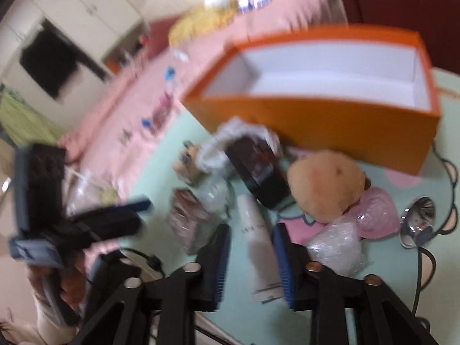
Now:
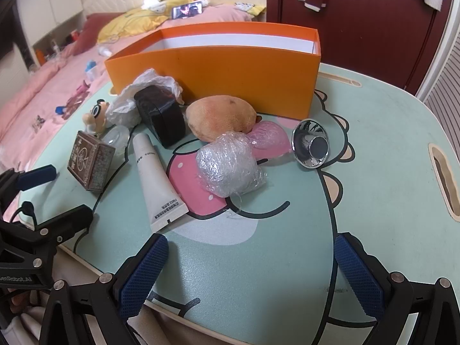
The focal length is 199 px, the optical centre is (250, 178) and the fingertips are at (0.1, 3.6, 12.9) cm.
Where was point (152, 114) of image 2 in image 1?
[251, 185]
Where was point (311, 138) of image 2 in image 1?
[417, 221]
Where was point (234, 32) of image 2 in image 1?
[321, 43]
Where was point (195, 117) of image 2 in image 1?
[299, 192]
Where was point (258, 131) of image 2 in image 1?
[366, 206]
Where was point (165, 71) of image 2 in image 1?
[255, 117]
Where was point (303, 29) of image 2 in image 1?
[401, 36]
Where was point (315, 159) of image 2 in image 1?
[418, 239]
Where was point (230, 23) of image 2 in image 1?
[314, 33]
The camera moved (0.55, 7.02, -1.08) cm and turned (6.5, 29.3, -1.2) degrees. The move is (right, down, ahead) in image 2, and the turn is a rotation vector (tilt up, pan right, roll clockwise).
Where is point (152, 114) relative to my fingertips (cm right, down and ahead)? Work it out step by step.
In image 1: (251, 185)
Lens distortion: too large to triangulate
Depth ≈ 13.5 cm
Right of the camera ≈ -7.6 cm
Down from the camera ≈ -5.0 cm
Offset = (right, down, depth) − fingertips = (-7.6, -5.0, 13.5) − (0.1, 3.6, 12.9) = (-7.7, -8.6, 0.6) cm
Between the fingers? no
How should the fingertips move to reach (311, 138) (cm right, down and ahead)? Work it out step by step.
In image 1: (417, 221)
Lens distortion: too large to triangulate
Depth ≈ 13.9 cm
Right of the camera ≈ 4.4 cm
Down from the camera ≈ -2.9 cm
Offset = (right, down, depth) − fingertips = (4.4, -2.9, 13.9) − (0.1, 3.6, 12.9) = (4.3, -6.5, 1.0) cm
Between the fingers? no
